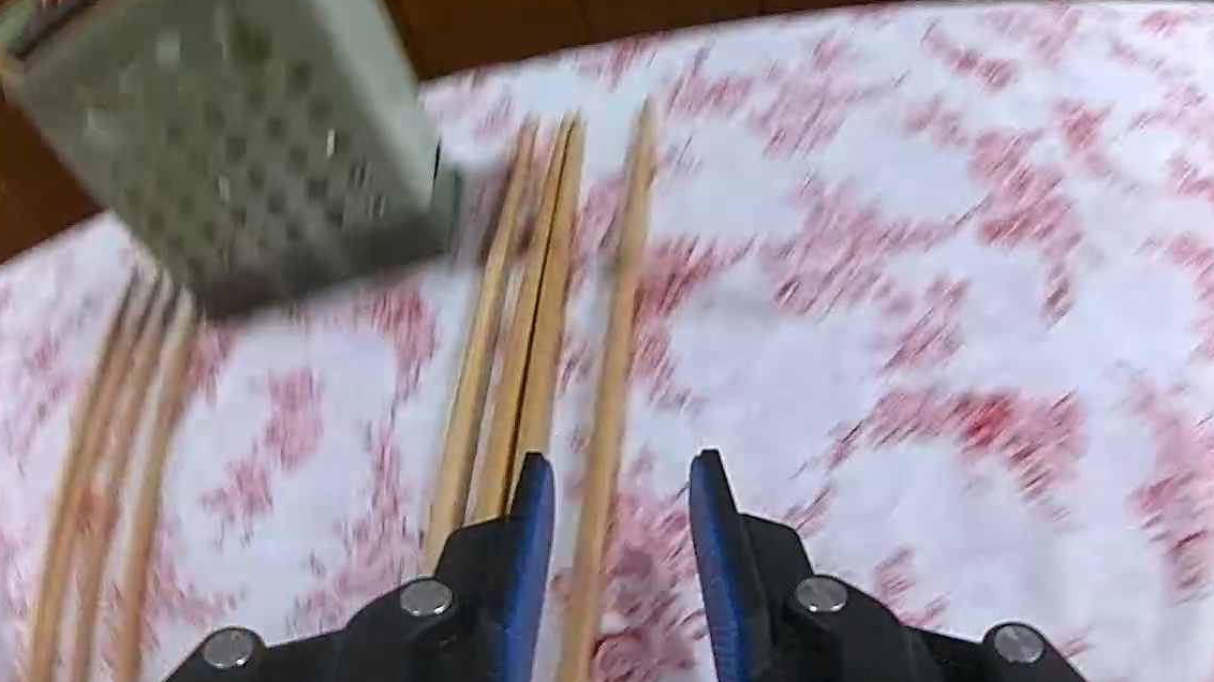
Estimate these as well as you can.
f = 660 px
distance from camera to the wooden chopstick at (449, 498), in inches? 6.8 inches.
